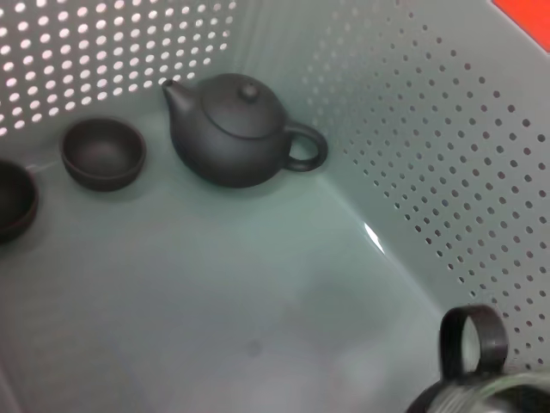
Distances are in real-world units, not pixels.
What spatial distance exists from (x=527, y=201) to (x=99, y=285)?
0.232 meters

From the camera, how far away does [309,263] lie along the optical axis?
1.113ft

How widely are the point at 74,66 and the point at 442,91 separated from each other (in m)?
0.197

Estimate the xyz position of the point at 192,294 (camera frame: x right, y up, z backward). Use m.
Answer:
(-0.051, -0.050, -0.304)

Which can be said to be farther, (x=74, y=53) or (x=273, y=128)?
(x=273, y=128)

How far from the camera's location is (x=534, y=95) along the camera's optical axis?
240 mm

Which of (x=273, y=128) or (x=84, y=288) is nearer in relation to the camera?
(x=84, y=288)

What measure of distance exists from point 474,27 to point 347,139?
11.4 cm

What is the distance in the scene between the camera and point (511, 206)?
274 mm

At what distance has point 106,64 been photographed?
0.296 m

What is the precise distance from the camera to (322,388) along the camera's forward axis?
0.971ft

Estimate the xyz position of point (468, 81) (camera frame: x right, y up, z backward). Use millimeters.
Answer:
(93, 63, -260)

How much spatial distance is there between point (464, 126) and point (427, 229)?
76mm

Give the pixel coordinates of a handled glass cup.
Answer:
(481, 379)

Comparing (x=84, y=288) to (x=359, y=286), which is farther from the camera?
(x=359, y=286)

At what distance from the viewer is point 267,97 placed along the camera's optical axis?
0.337 metres

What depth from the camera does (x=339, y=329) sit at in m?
0.319

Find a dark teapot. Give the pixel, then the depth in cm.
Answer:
(236, 129), 31.8 cm

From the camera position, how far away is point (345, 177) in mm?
360
